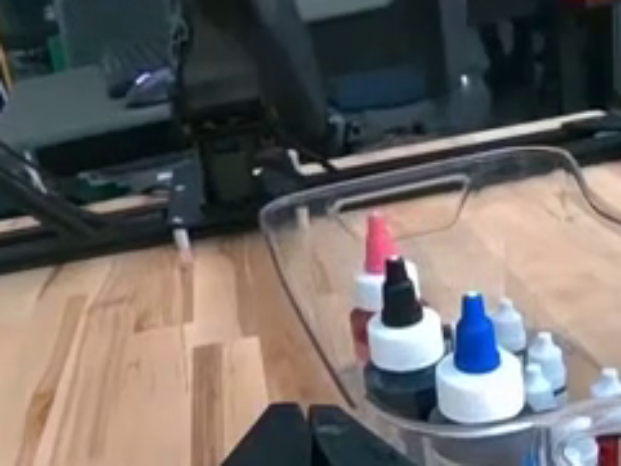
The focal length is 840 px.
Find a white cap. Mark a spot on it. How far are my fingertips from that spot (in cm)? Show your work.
Where the fingertips would meet: at (314, 436), depth ≈ 10.9 cm
White cap: at (480, 397), depth ≈ 26.5 cm
Forward = object depth - fingertip depth = 26.5 - 10.9 = 15.6 cm
Right of the fingertips ≈ 6.8 cm
Down from the fingertips ≈ 1.5 cm
Distance = √(forward² + right² + down²) = √(15.6² + 6.8² + 1.5²) = 17.1 cm
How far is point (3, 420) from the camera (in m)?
0.506
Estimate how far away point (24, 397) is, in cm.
53.0
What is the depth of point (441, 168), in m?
0.767
